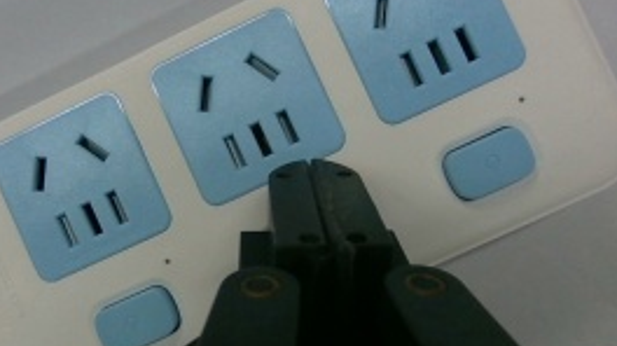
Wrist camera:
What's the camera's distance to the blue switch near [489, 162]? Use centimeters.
I'd estimate 10.7 cm.
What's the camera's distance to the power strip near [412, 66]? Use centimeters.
I'd estimate 10.9 cm.
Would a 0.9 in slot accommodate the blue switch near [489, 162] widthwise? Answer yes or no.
Yes
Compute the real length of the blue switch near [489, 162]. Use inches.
close to 0.7 in
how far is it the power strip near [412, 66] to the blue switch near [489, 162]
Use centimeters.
About 2.6 cm, straight-line.
